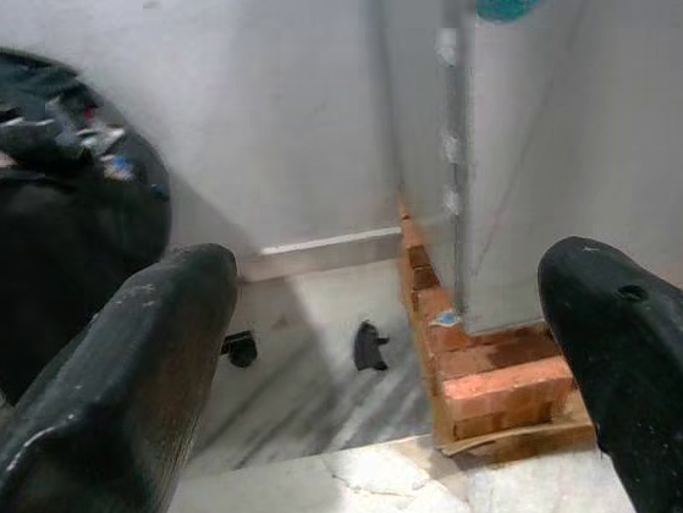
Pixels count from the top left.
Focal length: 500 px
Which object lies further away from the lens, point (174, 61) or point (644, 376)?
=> Point (174, 61)
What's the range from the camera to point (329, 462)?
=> 906mm
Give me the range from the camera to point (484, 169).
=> 573mm
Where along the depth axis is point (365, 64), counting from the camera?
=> 967mm
